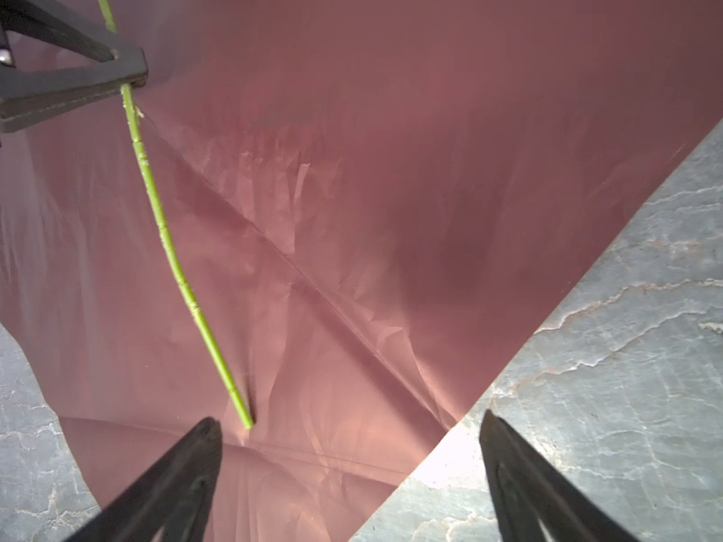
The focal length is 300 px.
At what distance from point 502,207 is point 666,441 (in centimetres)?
12.4

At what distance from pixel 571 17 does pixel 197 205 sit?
25.4cm

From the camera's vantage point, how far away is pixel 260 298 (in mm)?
211

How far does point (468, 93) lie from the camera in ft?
0.56

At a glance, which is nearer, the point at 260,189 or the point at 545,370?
the point at 545,370

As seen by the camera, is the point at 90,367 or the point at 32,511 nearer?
the point at 90,367

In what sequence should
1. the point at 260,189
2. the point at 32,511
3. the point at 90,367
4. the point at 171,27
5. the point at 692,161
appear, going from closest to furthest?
the point at 692,161 < the point at 260,189 < the point at 171,27 < the point at 90,367 < the point at 32,511

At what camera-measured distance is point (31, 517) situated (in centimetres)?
29.4

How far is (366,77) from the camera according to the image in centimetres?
18.6

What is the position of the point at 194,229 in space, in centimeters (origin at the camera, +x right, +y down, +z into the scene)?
(-12.9, -3.0, 22.8)

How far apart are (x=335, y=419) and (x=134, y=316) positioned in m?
0.19

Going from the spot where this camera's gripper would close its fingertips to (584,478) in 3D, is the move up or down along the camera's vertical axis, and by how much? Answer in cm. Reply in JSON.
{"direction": "down", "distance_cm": 4.7}

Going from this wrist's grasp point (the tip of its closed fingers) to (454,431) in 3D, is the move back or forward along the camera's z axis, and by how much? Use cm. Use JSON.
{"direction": "forward", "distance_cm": 7.8}

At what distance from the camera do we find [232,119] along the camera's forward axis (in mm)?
217

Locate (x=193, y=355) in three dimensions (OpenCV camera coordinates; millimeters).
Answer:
(-129, 60, 230)

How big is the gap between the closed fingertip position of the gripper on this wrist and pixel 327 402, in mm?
107

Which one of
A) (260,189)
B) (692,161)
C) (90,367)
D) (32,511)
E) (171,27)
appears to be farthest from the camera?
(32,511)

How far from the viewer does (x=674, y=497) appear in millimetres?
146

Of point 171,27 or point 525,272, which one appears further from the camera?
point 171,27

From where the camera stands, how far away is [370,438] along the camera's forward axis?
18.8 cm

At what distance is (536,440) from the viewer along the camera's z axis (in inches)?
6.36

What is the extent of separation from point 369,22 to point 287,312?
181 millimetres

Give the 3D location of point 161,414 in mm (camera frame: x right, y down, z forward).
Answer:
(-160, 107, 240)

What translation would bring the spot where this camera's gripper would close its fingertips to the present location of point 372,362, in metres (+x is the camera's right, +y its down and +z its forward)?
(0.011, 0.004, 0.092)

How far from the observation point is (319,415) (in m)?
0.20

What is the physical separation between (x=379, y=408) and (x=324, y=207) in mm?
122

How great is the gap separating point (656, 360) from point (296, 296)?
189 mm
